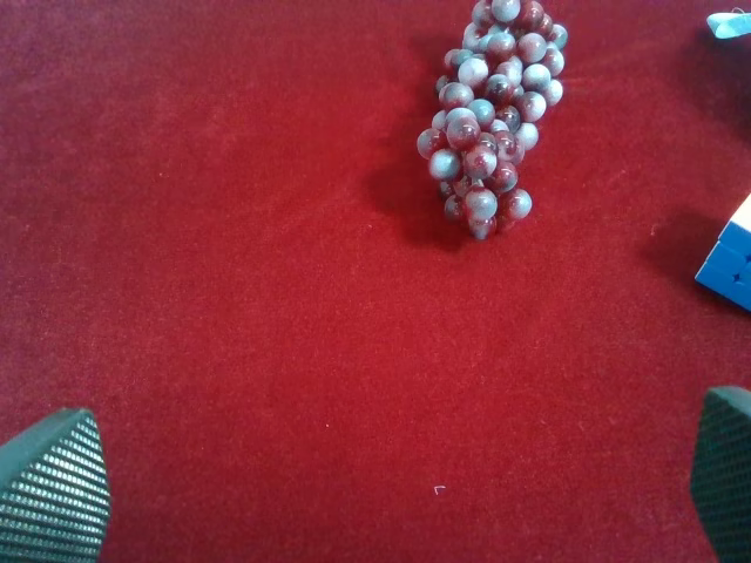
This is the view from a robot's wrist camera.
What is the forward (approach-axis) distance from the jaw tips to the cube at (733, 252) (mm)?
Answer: 260 mm
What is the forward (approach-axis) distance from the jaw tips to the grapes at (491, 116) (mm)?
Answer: 313 mm
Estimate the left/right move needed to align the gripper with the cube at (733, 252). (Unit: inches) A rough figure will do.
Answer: 7 in right
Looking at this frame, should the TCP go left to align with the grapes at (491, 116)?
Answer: nope
